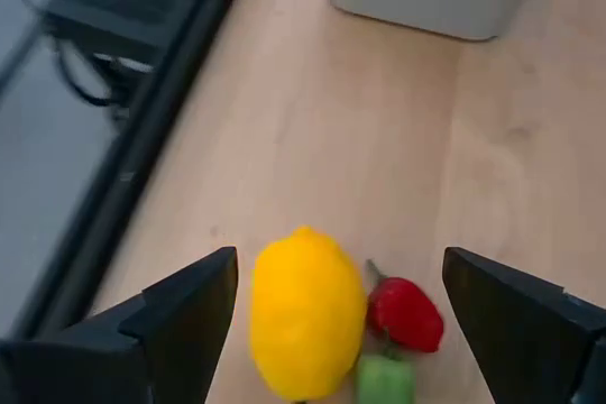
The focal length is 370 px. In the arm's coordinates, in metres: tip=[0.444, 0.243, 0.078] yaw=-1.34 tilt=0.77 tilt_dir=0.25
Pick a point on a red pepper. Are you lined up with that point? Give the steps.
Red pepper: pixel (404, 319)
Where the gripper would land if it went straight down: (341, 287)
Gap right in the image ≈ 0.029 m
Gap up in the image ≈ -0.008 m
Image right, in the arm's axes = (cos(yaw), sin(yaw)) = (cos(-1.34), sin(-1.34)) = (0.229, -0.973)
Image up, in the arm's axes = (-sin(yaw), cos(yaw)) = (0.973, 0.229)
Move = gap right · image right + gap up · image up = 0.029 · (0.229, -0.973) + (-0.008) · (0.973, 0.229) = (-0.001, -0.030) m
Goal = tip + move = (0.444, 0.243) + (-0.001, -0.030) = (0.443, 0.213) m
Length of the move = √((-0.001)² + (-0.030)²) = 0.030 m
Lined up (within 0.02 m)? 0.030 ≥ 0.02, so no
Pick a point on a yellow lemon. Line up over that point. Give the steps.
Yellow lemon: pixel (306, 292)
Where the gripper would land if it went straight down: (341, 287)
Gap right in the image ≈ -0.012 m
Gap up in the image ≈ -0.002 m
Image right, in the arm's axes = (cos(yaw), sin(yaw)) = (cos(-1.34), sin(-1.34)) = (0.229, -0.973)
Image up, in the arm's axes = (-sin(yaw), cos(yaw)) = (0.973, 0.229)
Move = gap right · image right + gap up · image up = -0.012 · (0.229, -0.973) + (-0.002) · (0.973, 0.229) = (-0.005, 0.011) m
Goal = tip + move = (0.444, 0.243) + (-0.005, 0.011) = (0.439, 0.254) m
Length of the move = √((-0.005)² + 0.011²) = 0.012 m
Lined up already (within 0.02 m)? 0.012 < 0.02, so yes
